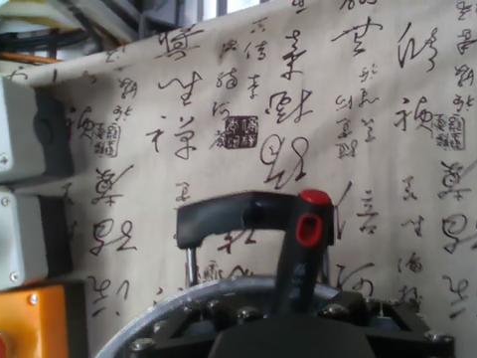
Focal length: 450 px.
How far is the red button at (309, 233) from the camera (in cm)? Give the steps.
Physical size: about 2.0 cm
Endpoints: (309, 214), (309, 248)
Apparent size = 248 - 214 = 34 px
Depth = focal length * physical size / apparent size = 450 * 2.0 / 34 = 26.5 cm
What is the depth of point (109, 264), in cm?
40.2
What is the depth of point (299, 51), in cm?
40.8
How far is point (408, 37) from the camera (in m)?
0.401
